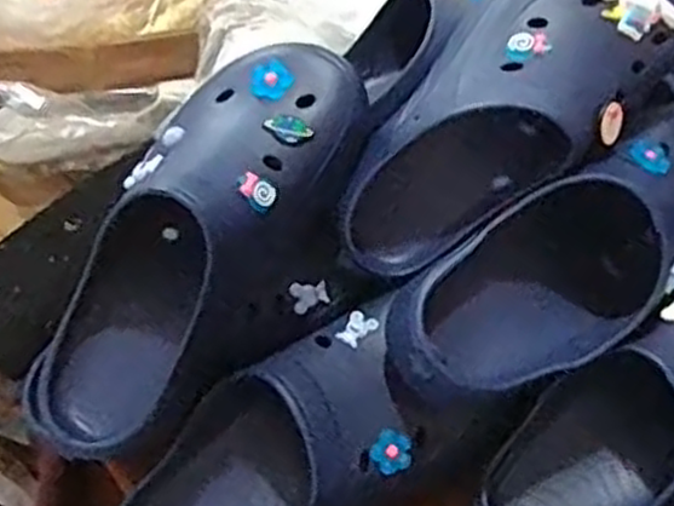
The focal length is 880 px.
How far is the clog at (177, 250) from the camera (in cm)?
52.4
